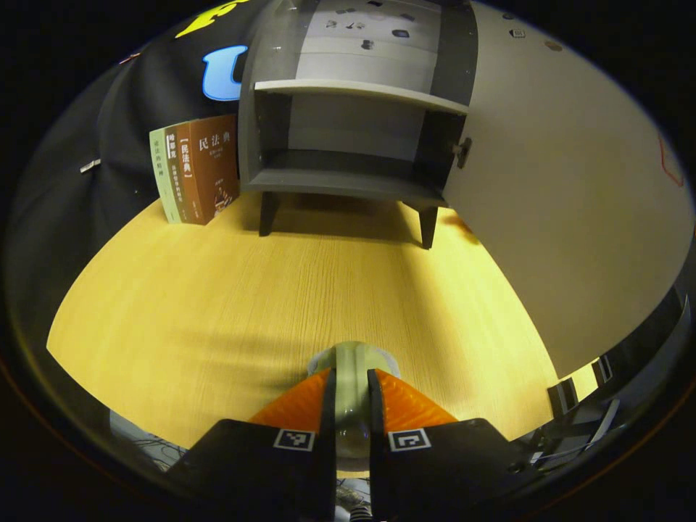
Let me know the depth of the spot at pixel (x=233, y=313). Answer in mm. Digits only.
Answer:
275
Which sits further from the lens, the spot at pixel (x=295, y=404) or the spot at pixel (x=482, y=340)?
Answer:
spot at pixel (x=482, y=340)
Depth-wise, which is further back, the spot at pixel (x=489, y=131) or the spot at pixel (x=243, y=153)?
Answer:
spot at pixel (x=243, y=153)
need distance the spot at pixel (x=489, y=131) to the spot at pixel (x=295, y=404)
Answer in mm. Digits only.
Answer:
369
